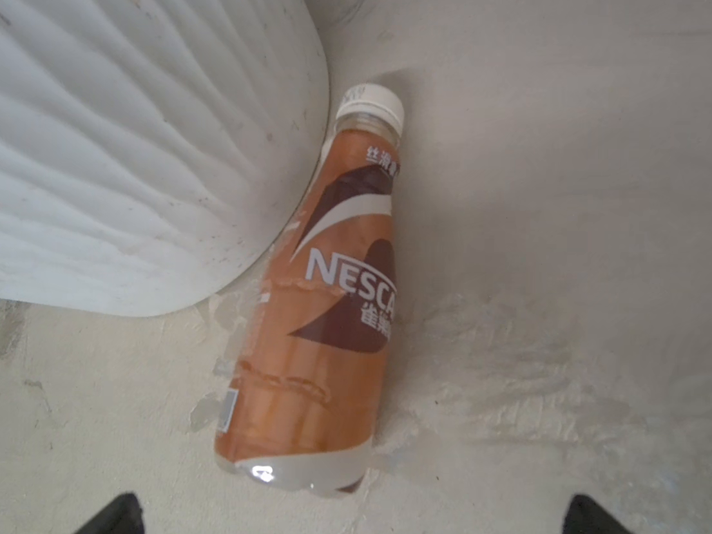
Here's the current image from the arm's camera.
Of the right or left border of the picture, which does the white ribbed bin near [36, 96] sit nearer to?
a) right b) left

b

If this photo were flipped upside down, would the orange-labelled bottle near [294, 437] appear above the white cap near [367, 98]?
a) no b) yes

b

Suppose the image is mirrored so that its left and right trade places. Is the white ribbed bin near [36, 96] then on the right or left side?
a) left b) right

b

